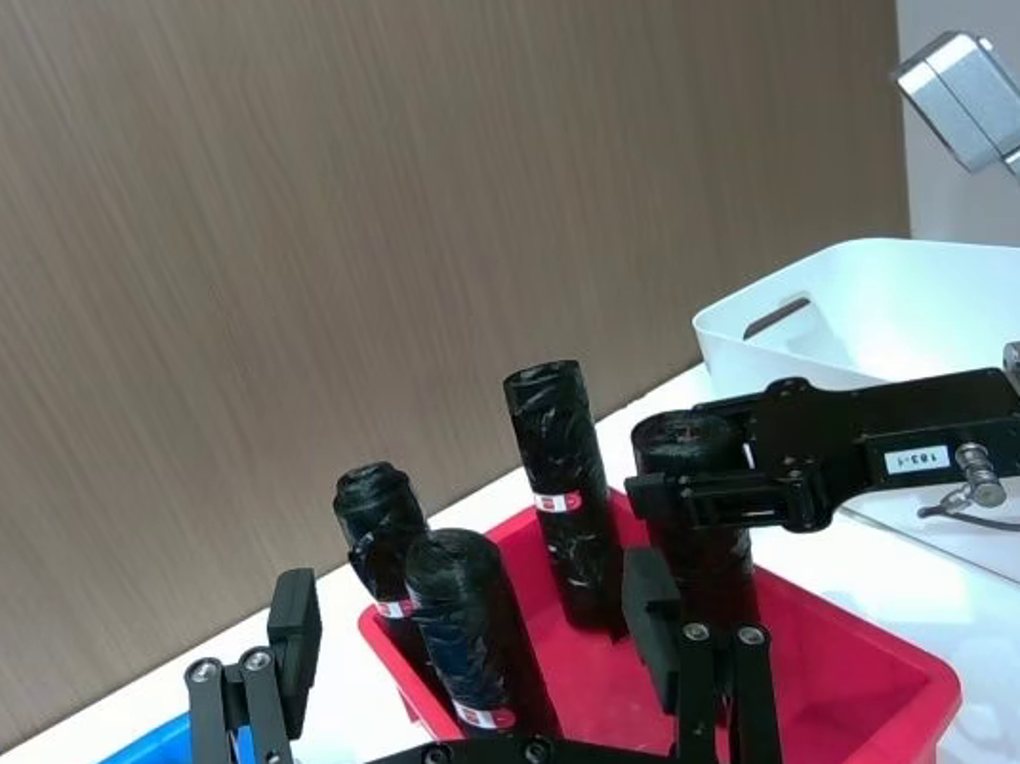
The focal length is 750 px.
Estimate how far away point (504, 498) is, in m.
0.63
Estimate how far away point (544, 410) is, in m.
0.42
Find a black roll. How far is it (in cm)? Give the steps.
Position in the image: (468, 614)
Endpoints: (430, 655), (522, 624)
Span in the image = sqrt((522 - 430)^2 + (655 - 624)^2) = 97 px
True span: about 4.0 cm
Depth = focal length * true span / span in the image = 750 * 4.0 / 97 = 30.9 cm
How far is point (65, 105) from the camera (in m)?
0.46
